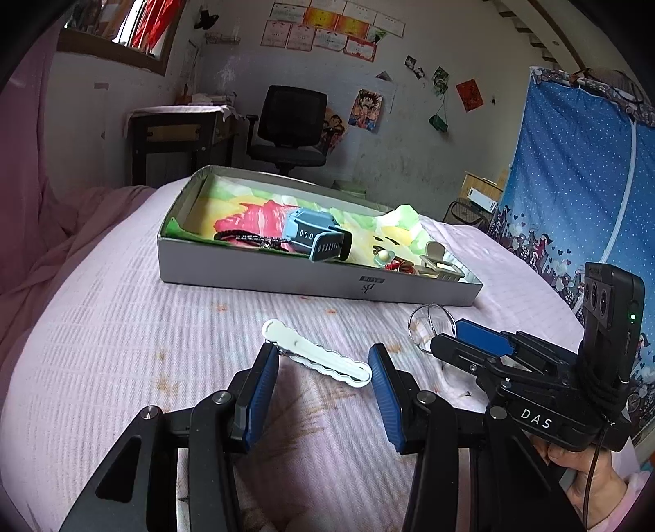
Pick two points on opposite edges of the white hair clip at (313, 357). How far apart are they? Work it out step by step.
True size ≈ 1.3 cm
Opposite edges: (309, 368), (320, 345)
Size in pixels = √((320 - 309)² + (368 - 345)²) = 25 px
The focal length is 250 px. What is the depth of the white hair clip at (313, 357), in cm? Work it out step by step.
Distance from the camera = focal length · true size / size in pixels = 250 · 1.3 / 25 = 13.0 cm
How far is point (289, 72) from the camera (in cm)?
145.2
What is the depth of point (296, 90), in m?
1.420
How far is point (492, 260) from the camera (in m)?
0.522
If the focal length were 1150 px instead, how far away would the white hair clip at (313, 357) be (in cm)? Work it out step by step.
Distance from the camera = focal length · true size / size in pixels = 1150 · 1.3 / 25 = 59.8 cm
